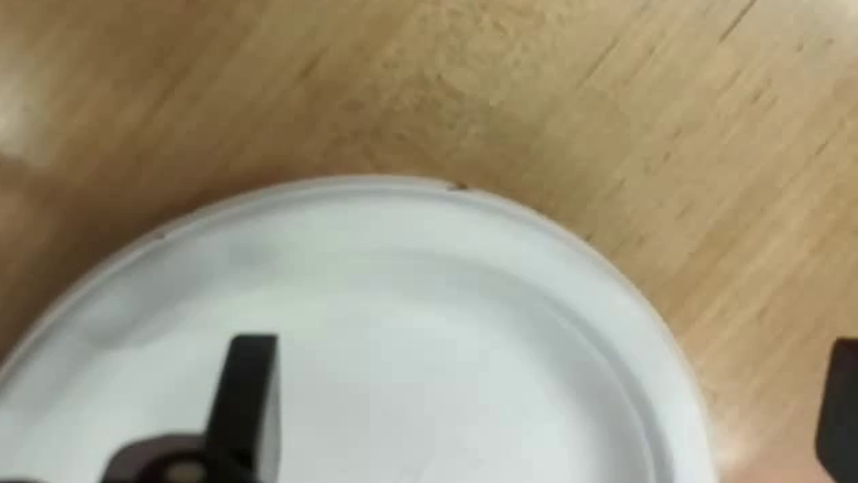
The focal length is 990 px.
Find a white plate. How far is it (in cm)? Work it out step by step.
Location: (494, 421)
Endpoints: (54, 305), (709, 451)
Size in the image = √((709 − 54)² + (451 − 305)²) = 671 px
Actual size ≈ 12.5 cm
Depth = focal length × actual size / size in the image = 990 × 12.5 / 671 = 18.4 cm
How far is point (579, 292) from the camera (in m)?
0.181
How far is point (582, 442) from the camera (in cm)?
19.9
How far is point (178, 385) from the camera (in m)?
0.183
